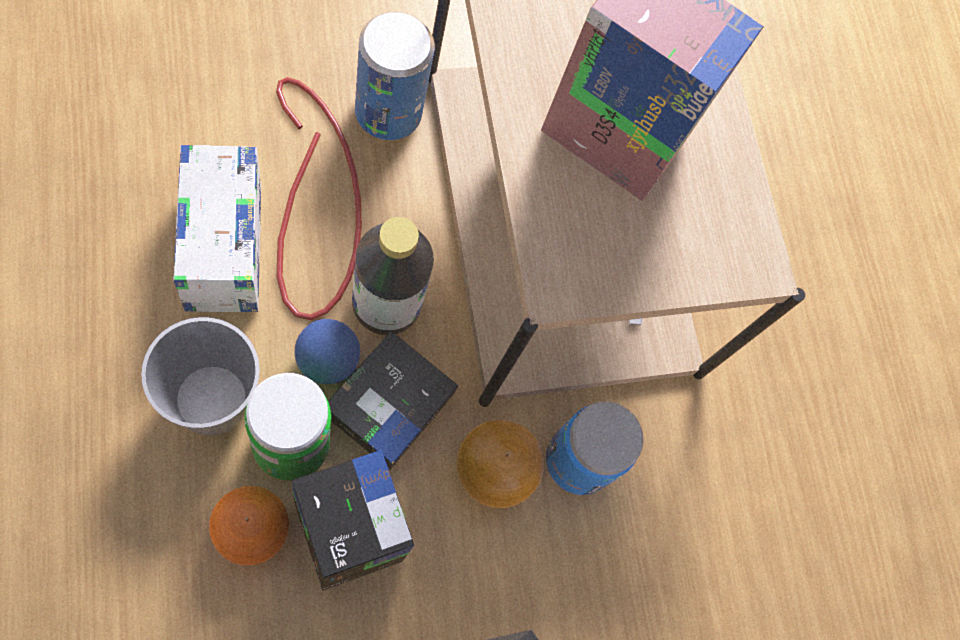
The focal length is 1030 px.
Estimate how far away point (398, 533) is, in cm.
76.8
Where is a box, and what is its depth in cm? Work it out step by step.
Location: (645, 82)
Edge pixels: (581, 30), (703, 114)
Span in pixels = sqrt((703 - 581)^2 + (114 - 30)^2) = 148 px
True span ≈ 9.5 cm
Distance = focal length * true span / span in pixels = 1030 * 9.5 / 148 = 66.1 cm
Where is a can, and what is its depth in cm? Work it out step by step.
Location: (392, 74)
Edge pixels: (357, 74), (428, 78)
Span in pixels = sqrt((428 - 357)^2 + (78 - 74)^2) = 71 px
True span ≈ 6.3 cm
Distance = focal length * true span / span in pixels = 1030 * 6.3 / 71 = 91.4 cm
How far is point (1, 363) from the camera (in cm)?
88.3
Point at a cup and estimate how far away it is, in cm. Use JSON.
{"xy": [201, 375], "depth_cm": 90.1}
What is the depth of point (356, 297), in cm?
90.0
